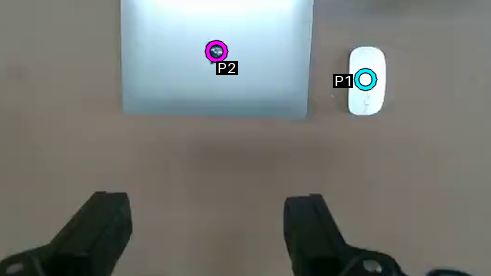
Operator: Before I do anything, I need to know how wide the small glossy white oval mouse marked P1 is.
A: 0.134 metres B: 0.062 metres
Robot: B: 0.062 metres
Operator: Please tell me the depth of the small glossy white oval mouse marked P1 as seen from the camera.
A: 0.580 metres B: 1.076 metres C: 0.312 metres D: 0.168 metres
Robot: A: 0.580 metres
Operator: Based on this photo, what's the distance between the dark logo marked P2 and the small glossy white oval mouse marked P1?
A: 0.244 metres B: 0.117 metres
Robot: A: 0.244 metres
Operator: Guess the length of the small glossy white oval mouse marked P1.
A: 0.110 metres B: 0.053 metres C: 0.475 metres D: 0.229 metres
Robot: A: 0.110 metres
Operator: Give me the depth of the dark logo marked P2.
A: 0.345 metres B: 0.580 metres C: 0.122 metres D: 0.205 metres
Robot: B: 0.580 metres
